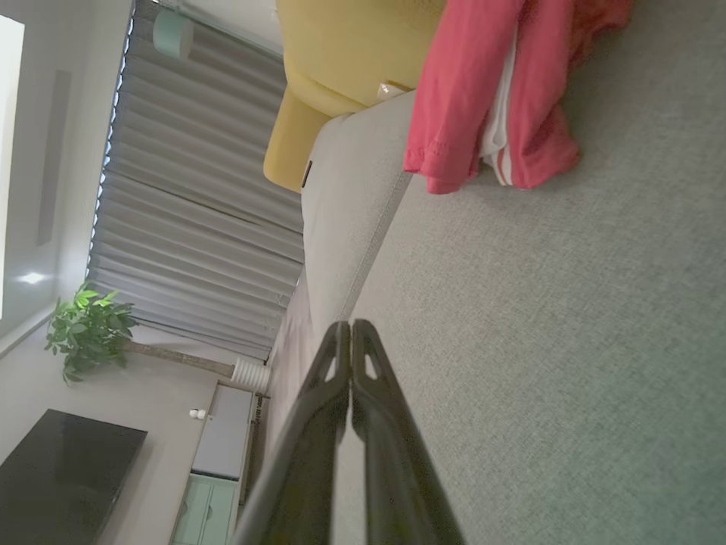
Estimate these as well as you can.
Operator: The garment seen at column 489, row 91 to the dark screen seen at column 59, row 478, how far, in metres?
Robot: 3.06
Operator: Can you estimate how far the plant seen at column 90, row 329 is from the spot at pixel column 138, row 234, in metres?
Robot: 1.12
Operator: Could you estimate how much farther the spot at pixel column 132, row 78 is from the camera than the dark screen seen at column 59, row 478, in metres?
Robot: 1.17
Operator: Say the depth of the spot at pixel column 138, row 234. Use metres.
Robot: 3.68
